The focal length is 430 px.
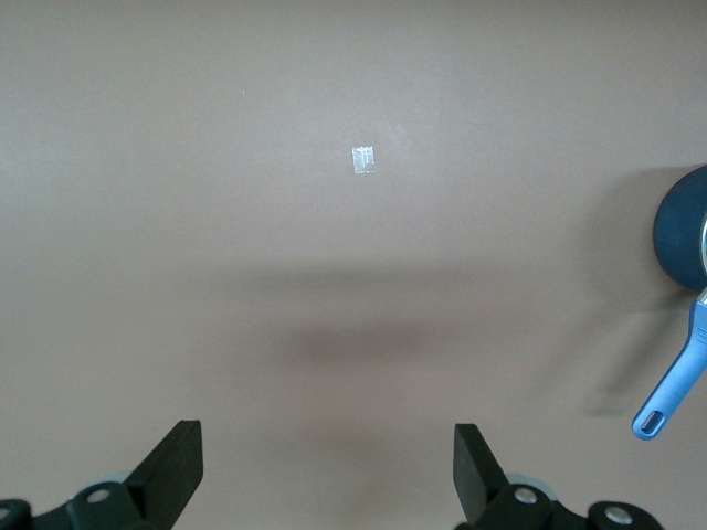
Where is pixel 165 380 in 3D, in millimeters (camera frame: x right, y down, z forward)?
(-255, 147, 566)

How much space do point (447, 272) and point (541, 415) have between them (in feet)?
0.768

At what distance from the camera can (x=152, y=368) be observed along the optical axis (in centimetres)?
56.4

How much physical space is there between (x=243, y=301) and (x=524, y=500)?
480 millimetres

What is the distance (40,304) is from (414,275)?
485 mm

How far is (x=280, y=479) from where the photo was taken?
0.589m

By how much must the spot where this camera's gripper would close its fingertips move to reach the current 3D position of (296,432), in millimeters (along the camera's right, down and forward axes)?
(-71, 157, 411)

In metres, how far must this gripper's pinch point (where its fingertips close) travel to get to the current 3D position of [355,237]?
0.376

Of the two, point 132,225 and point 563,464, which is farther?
point 563,464

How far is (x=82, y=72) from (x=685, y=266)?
73.1 cm

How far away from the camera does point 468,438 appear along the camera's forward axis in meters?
0.136

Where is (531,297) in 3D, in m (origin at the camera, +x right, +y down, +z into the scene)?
(0.219, 0.035, 0.535)

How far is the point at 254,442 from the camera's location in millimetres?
579

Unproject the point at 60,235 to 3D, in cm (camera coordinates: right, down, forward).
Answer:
(-37.4, -4.3, 53.5)

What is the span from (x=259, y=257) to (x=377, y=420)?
0.867 ft

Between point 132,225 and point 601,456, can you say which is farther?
point 601,456

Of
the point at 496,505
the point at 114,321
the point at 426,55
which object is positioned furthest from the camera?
the point at 114,321

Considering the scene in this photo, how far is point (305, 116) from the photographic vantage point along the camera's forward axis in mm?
503

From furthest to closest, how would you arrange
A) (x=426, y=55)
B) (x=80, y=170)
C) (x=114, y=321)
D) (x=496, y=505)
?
(x=114, y=321)
(x=80, y=170)
(x=426, y=55)
(x=496, y=505)

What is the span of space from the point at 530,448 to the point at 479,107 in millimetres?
446

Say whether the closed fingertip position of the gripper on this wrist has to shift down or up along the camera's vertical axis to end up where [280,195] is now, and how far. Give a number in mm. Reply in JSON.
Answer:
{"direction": "up", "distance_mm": 152}

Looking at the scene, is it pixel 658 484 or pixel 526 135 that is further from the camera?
pixel 658 484

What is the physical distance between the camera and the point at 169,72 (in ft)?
1.633

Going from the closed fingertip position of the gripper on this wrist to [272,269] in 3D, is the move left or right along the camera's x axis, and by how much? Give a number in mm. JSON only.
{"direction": "left", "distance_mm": 95}

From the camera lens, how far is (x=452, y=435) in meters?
0.571

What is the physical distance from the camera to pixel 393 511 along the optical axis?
59.4 cm

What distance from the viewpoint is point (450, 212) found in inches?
20.43
